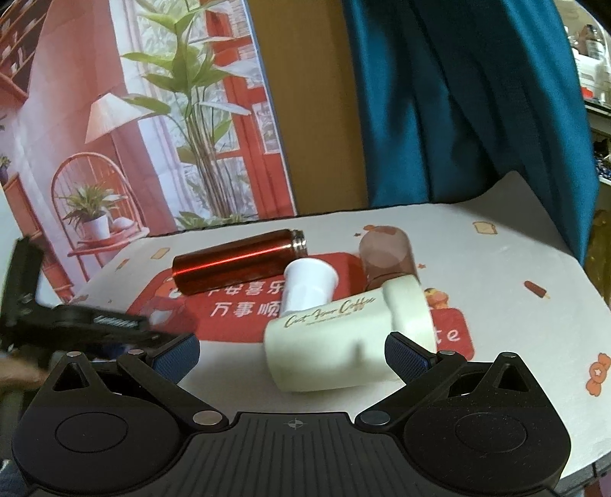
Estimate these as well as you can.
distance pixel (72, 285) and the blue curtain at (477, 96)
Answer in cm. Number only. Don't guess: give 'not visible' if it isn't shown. 158.3
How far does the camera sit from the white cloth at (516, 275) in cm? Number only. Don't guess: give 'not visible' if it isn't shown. 30.8
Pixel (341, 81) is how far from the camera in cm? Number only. 47.1
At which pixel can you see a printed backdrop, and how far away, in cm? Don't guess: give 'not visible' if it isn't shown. (152, 115), 67.3 cm
